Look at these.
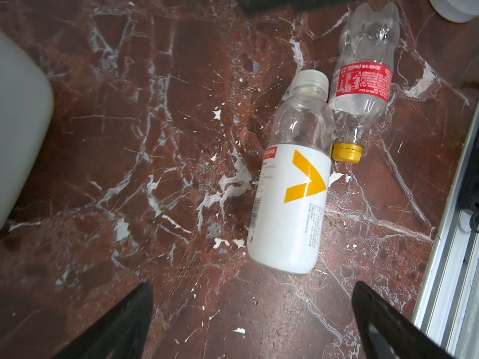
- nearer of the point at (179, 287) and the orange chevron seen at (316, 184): The orange chevron seen at (316, 184)
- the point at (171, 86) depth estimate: 24.2 centimetres
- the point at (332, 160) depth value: 24.3 centimetres
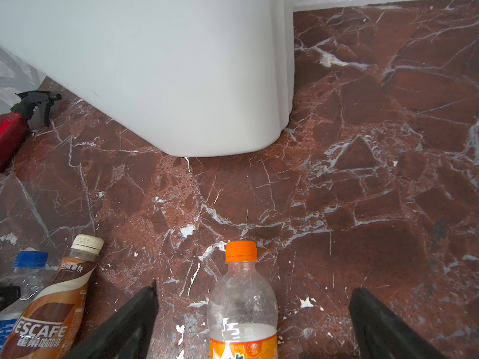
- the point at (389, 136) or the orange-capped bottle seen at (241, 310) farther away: The point at (389, 136)
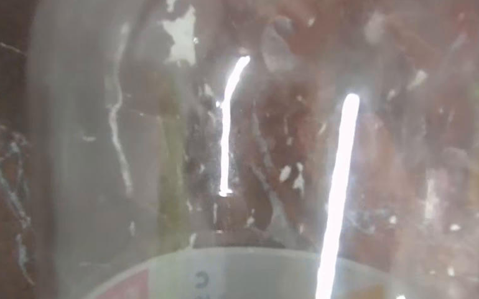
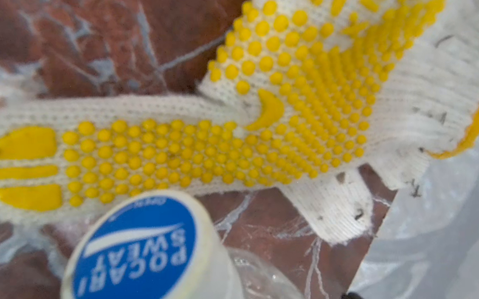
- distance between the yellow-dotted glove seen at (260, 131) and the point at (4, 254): 7.5 centimetres
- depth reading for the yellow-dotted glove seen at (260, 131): 7.9 centimetres
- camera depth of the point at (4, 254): 7.2 centimetres
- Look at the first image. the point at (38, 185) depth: 21.9 centimetres
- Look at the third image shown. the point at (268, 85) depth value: 9.6 centimetres
